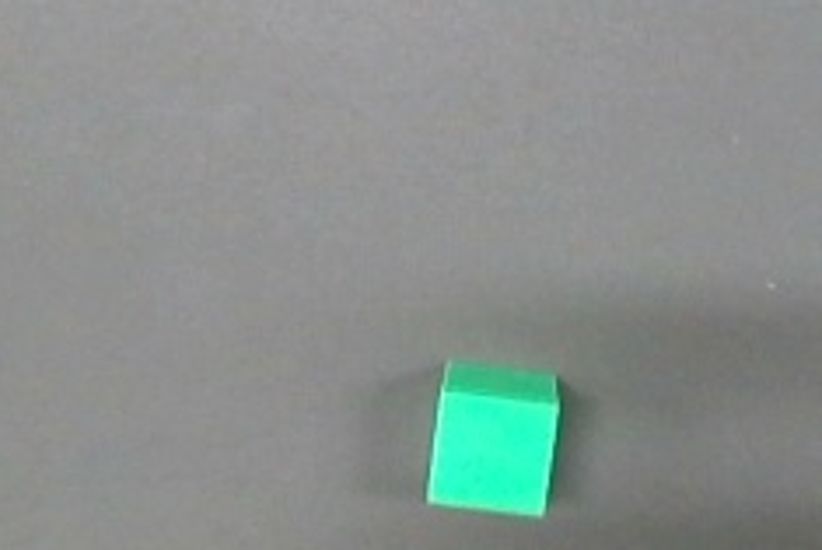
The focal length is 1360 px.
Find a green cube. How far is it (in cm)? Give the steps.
Pixel: (494, 411)
Opposite edges: (486, 508), (504, 369)
Apparent span = sqrt((504 - 486)^2 + (508 - 369)^2) = 140 px
Physical span: about 4.2 cm
Distance from the camera = focal length * physical span / apparent span = 1360 * 4.2 / 140 = 40.8 cm
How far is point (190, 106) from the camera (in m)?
0.414
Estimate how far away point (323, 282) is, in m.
0.426
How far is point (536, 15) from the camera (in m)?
0.410
